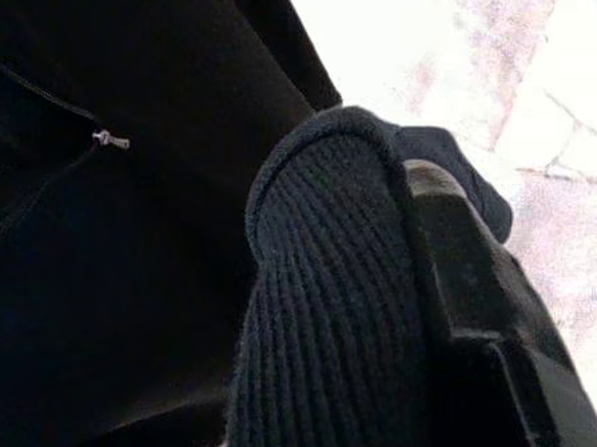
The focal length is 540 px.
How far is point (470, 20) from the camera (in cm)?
70.1
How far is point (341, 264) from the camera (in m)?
0.06
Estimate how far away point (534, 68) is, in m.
0.67
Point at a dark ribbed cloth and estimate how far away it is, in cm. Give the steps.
Pixel: (311, 198)
Opposite edges: (255, 290), (417, 295)
Span in the image = sqrt((417 - 255)^2 + (295 - 290)^2) = 162 px
Physical span ≈ 2.0 cm
Depth = focal length * physical span / span in the image = 540 * 2.0 / 162 = 6.7 cm
